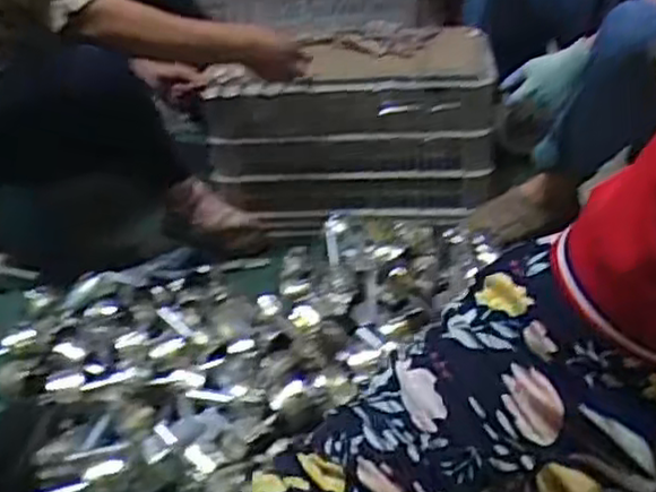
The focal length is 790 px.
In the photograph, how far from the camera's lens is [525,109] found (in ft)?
4.297

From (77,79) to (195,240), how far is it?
0.369 meters

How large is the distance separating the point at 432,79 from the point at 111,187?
0.602m

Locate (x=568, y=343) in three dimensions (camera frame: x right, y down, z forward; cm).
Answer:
(8.6, 3.5, 28.3)

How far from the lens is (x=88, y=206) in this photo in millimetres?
1425

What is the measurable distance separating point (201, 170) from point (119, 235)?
0.197 metres

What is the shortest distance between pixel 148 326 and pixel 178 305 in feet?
0.189

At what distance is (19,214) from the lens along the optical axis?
1.436 m

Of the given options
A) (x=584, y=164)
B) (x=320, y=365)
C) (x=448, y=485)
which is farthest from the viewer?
(x=584, y=164)

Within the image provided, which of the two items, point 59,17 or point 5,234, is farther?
point 5,234

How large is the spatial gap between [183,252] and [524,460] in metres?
1.032

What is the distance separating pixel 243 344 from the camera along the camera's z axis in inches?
42.94

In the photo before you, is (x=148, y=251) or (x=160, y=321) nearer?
(x=160, y=321)

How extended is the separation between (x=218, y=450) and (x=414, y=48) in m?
0.863

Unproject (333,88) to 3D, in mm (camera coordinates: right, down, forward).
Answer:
(9, -269, 1353)

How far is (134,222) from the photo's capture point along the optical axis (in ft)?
4.785

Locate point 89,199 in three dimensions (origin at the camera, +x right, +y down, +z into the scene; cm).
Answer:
(-42.8, -8.3, 142.4)

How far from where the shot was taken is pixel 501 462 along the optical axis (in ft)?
0.919

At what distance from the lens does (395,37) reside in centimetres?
148.5

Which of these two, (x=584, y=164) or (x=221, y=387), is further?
(x=584, y=164)

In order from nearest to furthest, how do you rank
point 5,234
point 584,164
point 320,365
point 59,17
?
1. point 320,365
2. point 59,17
3. point 584,164
4. point 5,234

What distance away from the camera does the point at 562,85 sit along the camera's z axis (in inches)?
48.25

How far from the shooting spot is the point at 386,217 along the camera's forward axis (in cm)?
141.6
